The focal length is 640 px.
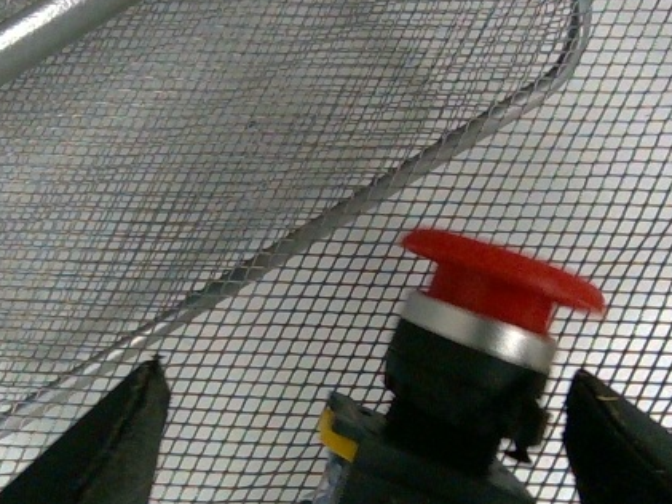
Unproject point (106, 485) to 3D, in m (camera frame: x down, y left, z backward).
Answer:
(0.029, 0.028, -0.077)

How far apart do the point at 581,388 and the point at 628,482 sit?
0.049 ft

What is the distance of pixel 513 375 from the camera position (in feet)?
0.33

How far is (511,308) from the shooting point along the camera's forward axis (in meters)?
0.10

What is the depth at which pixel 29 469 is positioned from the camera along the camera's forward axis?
74 mm

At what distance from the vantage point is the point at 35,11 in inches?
3.97

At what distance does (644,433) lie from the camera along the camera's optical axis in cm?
8.6

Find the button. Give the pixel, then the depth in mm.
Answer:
(468, 391), 102 mm

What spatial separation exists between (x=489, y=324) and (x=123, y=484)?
0.06 meters

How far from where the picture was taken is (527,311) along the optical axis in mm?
103

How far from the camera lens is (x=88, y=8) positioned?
10.2 cm

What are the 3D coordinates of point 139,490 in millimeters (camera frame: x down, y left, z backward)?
(34, 28, -89)

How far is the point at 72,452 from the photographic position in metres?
0.08
